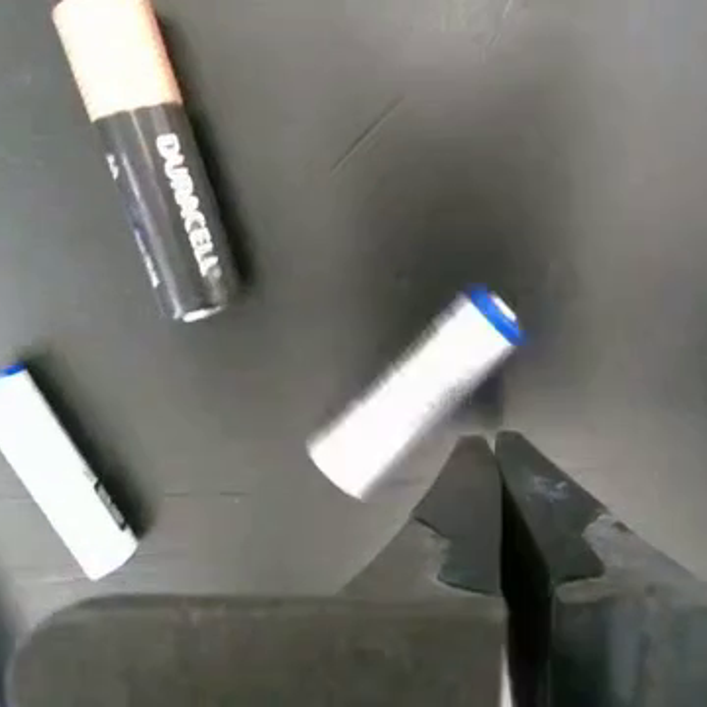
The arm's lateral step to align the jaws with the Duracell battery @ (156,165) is 51 millimetres left.
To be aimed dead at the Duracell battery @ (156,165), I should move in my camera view up.
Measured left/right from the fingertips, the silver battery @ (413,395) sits 11 millimetres left.
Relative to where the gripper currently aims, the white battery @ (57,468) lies 76 millimetres left and 4 millimetres down.
